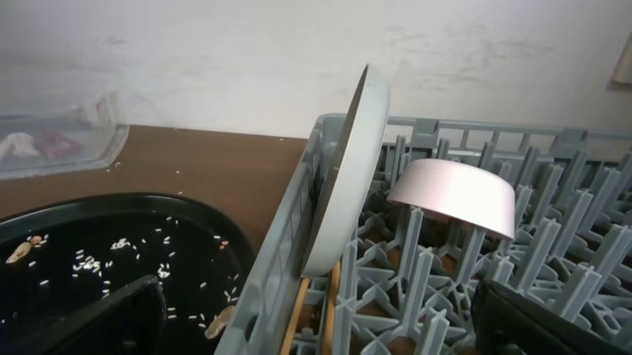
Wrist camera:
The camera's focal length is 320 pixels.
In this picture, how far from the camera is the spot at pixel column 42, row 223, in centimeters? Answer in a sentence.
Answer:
The range from the camera to the spot at pixel column 42, row 223 is 38.2 cm.
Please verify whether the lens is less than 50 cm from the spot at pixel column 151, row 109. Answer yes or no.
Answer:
no
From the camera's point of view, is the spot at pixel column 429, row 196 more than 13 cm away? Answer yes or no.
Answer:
yes
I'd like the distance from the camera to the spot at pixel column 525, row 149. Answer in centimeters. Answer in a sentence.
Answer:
Measured from the camera, the spot at pixel column 525, row 149 is 44.3 cm away.
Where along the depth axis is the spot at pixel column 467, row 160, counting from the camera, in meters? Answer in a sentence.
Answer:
The camera sees the spot at pixel column 467, row 160 at a depth of 0.451 m.
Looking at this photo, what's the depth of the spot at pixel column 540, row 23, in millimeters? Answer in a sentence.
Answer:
Relative to the camera, the spot at pixel column 540, row 23 sits at a depth of 486 mm.
